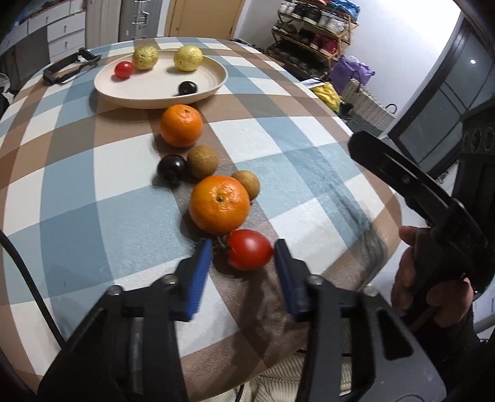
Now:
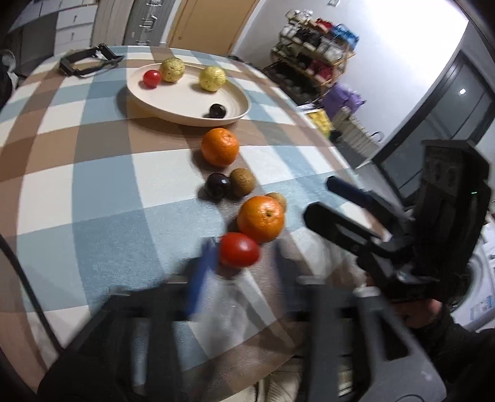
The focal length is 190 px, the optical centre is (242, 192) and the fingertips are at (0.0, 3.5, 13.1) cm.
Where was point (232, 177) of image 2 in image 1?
[189, 157]
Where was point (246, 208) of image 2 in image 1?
[194, 192]
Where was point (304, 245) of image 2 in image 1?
[288, 235]
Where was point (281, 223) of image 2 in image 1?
[241, 209]
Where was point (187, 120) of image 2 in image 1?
[152, 103]
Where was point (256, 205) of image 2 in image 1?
[207, 188]
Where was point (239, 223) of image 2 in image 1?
[190, 211]
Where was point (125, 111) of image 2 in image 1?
[95, 107]
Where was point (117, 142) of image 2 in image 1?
[83, 138]
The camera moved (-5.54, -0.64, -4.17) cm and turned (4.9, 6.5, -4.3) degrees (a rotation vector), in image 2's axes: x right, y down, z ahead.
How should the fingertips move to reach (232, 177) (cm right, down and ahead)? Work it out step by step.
Same point in image 1: (189, 157)
Lens distortion: small
Corrected for the turn = (189, 157) rotated by (-4.9, -6.5, 4.3) degrees = (168, 168)
Disparity in x = 168 − 232 = -64 px
Pixels from centre = 168 − 242 = -74 px
Depth = (focal length × move right − pixels from centre × move ahead) ÷ disparity = (190 × (-5.54) − (-74) × (-4.17)) ÷ (-64) = (-1052.6 − 308.58) ÷ (-64) = -1361.18 ÷ (-64) = 21.3 cm
Right of the camera = (x − centre x) × depth ÷ focal length = (232 − 242) × 21.3 ÷ 190 = -1.1 cm
Down from the camera = (y − centre y) × depth ÷ focal length = (177 − 192) × 21.3 ÷ 190 = -1.7 cm
Offset = (right, down, depth) − fingertips = (-1.1, -1.7, 21.3) − (0.0, 3.5, 13.1) = (-1.1, -5.2, 8.2) cm
Between the fingers? no
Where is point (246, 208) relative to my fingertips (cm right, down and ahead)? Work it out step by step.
Same point in image 1: (194, 192)
Lens distortion: small
Corrected for the turn = (194, 192) rotated by (-4.9, -6.5, 4.3) degrees = (170, 204)
Disparity in x = 170 − 246 = -76 px
Pixels from centre = 170 − 242 = -72 px
Depth = (focal length × move right − pixels from centre × move ahead) ÷ disparity = (190 × (-5.54) − (-72) × (-4.17)) ÷ (-76) = (-1052.6 − 300.24) ÷ (-76) = -1352.84 ÷ (-76) = 17.8 cm
Right of the camera = (x − centre x) × depth ÷ focal length = (246 − 242) × 17.8 ÷ 190 = 0.4 cm
Down from the camera = (y − centre y) × depth ÷ focal length = (208 − 192) × 17.8 ÷ 190 = 1.5 cm
Offset = (right, down, depth) − fingertips = (0.4, 1.5, 17.8) − (0.0, 3.5, 13.1) = (0.4, -2.0, 4.7) cm
Between the fingers? no
